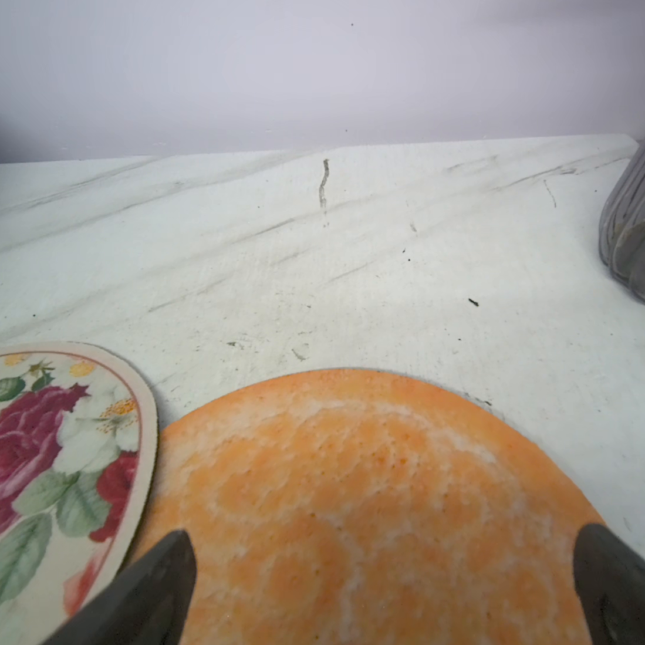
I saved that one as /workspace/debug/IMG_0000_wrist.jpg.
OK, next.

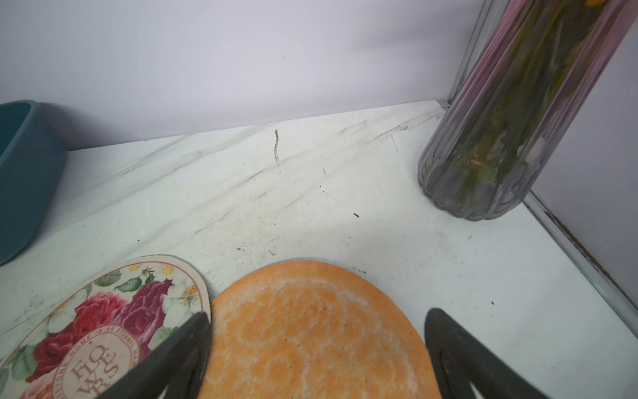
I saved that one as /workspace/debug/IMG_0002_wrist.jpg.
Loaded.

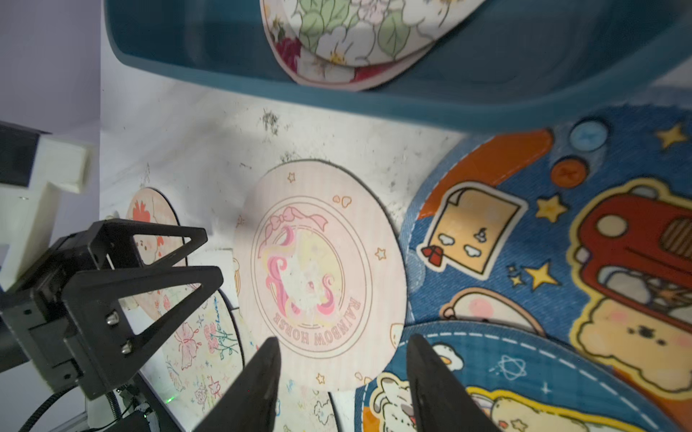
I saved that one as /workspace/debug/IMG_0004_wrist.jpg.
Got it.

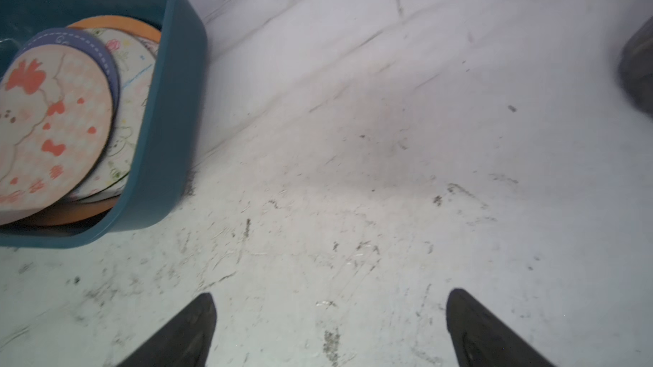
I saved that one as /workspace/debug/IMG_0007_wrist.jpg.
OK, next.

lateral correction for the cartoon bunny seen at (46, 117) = left: 0.28 meters
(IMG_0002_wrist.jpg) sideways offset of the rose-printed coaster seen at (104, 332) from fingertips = left: 0.19 meters
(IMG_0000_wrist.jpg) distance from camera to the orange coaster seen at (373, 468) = 0.16 meters
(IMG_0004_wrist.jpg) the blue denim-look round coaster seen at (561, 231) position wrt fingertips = right: 0.11 meters, up: 0.03 meters, forward: 0.04 meters
